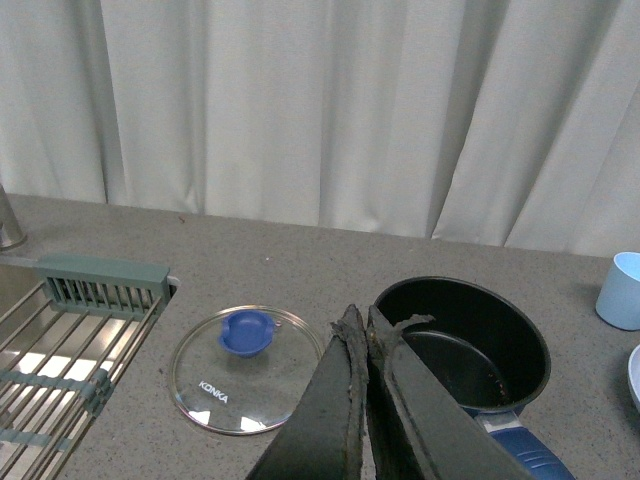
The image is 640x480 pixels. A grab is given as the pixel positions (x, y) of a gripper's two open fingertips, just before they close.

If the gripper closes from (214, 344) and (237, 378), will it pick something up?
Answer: No

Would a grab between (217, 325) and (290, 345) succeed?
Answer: Yes

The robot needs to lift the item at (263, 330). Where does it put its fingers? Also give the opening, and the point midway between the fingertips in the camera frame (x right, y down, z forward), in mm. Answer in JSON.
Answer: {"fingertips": [[210, 354], [284, 347]], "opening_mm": 79, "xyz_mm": [-77, 113, 430]}

